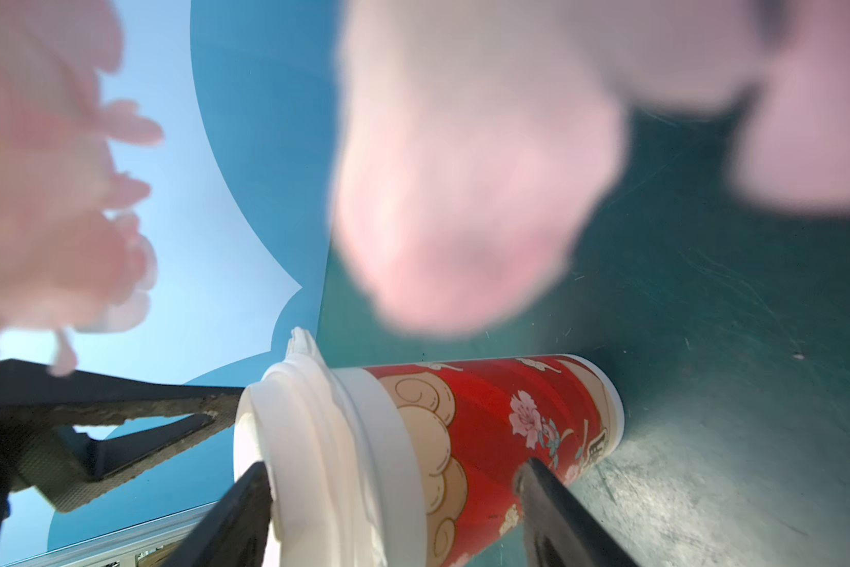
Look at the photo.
Query: Camera-to-lid near (315, 480) range (cm)? Reply in plain English.
Result: It's about 9.0 cm away.
Query: need to line up on the lid near (315, 480), how much each way
Give it in cm. Reply in plain English.
Result: Needs 1.9 cm to the left and 0.8 cm up to point at the lid near (315, 480).
